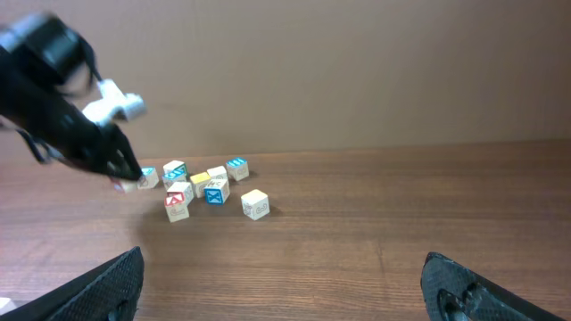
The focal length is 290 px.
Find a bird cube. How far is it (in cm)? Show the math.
Pixel: (254, 199)
Edge pixels: (243, 210), (267, 198)
Span in pixels = sqrt((267 - 243)**2 + (210 - 198)**2) = 27 px
Real span ~ 3.9 cm
Depth = focal length * real span / span in pixels = 290 * 3.9 / 27 = 41.9 cm
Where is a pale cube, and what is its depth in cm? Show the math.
Pixel: (175, 201)
Edge pixels: (172, 195), (180, 219)
Span in pixels = sqrt((180 - 172)**2 + (219 - 195)**2) = 25 px
Real span ~ 3.9 cm
Depth = focal length * real span / span in pixels = 290 * 3.9 / 25 = 45.2 cm
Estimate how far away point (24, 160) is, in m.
0.719
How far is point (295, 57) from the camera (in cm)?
54.8
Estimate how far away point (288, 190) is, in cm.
48.8
